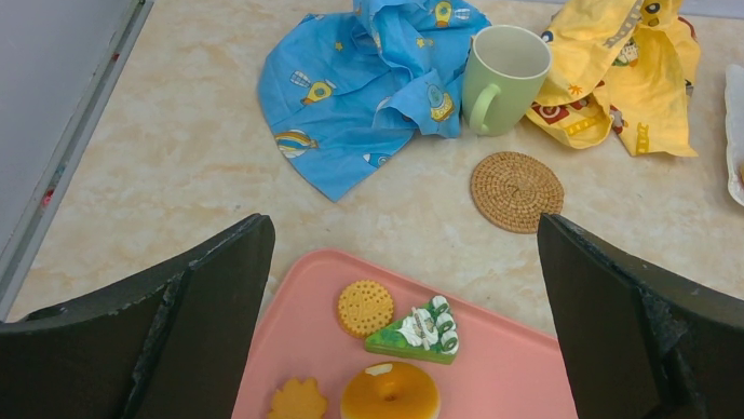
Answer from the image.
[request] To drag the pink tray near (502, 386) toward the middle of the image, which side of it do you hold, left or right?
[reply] left
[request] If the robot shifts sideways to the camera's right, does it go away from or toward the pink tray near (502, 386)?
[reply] toward
